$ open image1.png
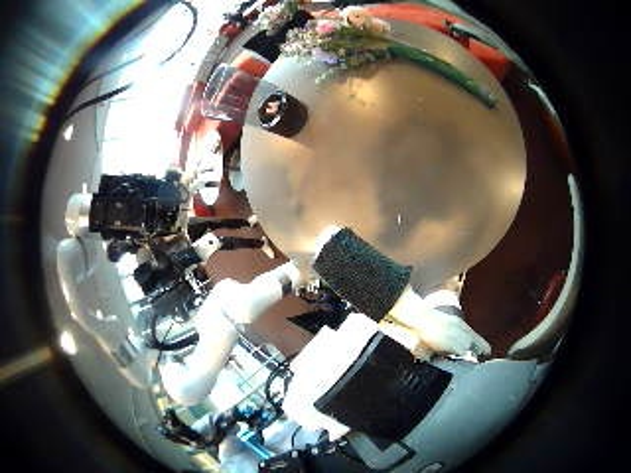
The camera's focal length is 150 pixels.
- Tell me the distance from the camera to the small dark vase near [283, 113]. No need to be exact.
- approximately 29 cm
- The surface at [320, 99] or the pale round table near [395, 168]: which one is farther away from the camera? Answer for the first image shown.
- the surface at [320, 99]
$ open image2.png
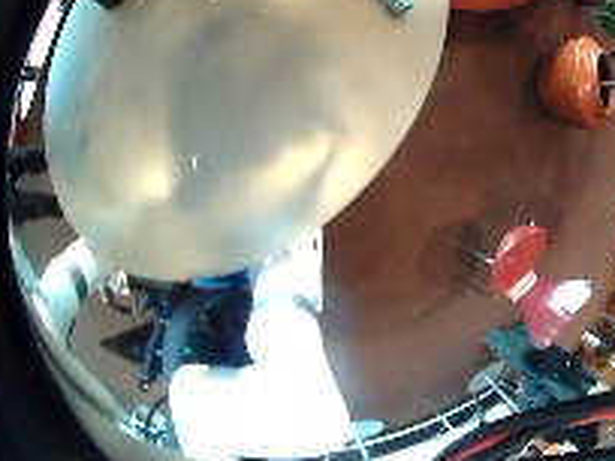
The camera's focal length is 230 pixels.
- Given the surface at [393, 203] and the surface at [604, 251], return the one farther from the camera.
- the surface at [604, 251]
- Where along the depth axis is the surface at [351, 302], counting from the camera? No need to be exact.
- approximately 138 cm
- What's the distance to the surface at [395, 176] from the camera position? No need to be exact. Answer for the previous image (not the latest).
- approximately 27 cm
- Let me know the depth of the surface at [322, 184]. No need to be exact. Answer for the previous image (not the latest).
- approximately 37 cm
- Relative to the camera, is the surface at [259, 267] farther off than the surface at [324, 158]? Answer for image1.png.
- yep
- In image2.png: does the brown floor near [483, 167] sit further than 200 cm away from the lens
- nope
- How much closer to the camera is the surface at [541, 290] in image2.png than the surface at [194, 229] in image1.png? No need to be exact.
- 51 cm
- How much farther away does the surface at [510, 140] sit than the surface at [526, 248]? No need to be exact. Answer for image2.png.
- approximately 14 cm
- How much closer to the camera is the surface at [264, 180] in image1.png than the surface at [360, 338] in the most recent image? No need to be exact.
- 102 cm
